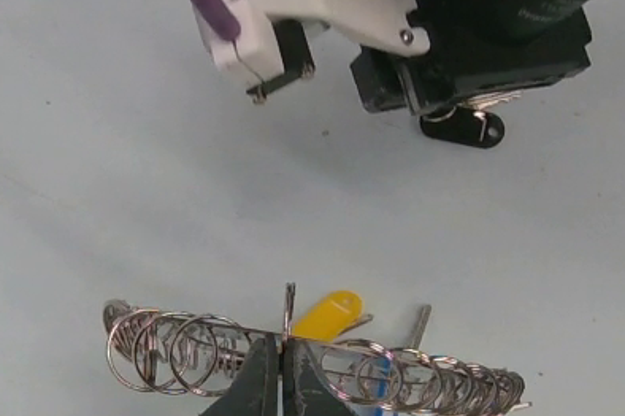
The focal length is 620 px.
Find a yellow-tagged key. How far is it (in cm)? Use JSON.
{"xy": [340, 307], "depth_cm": 33.4}
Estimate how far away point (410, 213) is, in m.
0.348
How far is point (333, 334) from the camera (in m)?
0.329
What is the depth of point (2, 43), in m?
0.410
